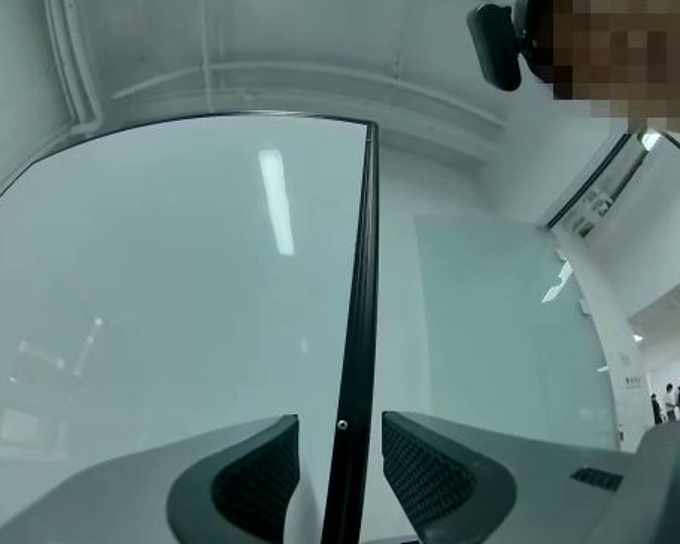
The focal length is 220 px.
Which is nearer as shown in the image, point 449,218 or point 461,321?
point 461,321

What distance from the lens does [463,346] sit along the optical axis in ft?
2.442

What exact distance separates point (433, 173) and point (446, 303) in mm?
1055

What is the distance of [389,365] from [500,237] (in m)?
0.925

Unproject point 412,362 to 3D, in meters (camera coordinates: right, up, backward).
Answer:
(0.256, -0.313, -0.723)

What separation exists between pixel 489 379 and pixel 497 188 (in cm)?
131.8

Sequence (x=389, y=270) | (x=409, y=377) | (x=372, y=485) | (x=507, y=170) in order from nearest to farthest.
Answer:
(x=372, y=485) → (x=409, y=377) → (x=389, y=270) → (x=507, y=170)

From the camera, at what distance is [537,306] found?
820 millimetres

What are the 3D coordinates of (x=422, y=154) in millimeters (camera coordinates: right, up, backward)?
(603, 880, -1556)

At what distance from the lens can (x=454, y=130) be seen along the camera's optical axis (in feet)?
4.524

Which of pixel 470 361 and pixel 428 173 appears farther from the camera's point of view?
pixel 428 173

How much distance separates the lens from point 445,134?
1411 millimetres

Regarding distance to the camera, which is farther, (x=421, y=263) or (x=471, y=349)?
(x=421, y=263)

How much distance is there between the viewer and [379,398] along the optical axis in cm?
65.1

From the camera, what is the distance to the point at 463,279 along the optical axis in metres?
0.920

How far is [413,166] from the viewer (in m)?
1.510

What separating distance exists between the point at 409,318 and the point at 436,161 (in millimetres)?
1339

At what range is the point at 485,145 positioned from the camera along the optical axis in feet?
4.553

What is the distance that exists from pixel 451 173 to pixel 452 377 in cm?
144.9

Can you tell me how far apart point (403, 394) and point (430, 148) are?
162.2 cm

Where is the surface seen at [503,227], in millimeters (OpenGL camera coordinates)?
(911, 275, -1119)

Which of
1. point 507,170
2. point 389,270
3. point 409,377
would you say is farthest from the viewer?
point 507,170

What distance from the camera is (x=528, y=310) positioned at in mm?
809
